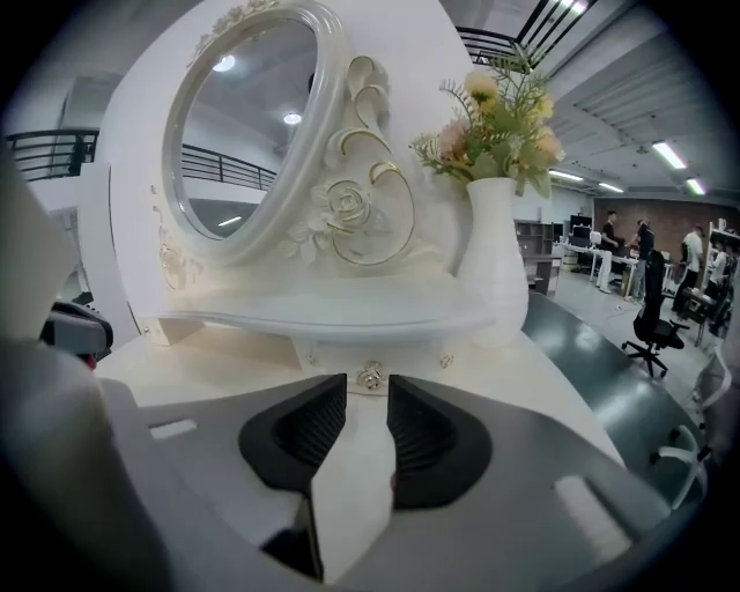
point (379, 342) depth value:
14 centimetres
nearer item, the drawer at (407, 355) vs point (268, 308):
the drawer at (407, 355)
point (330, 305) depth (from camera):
19 centimetres
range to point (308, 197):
24 centimetres
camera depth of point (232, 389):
19 centimetres
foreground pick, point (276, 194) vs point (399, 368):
point (399, 368)
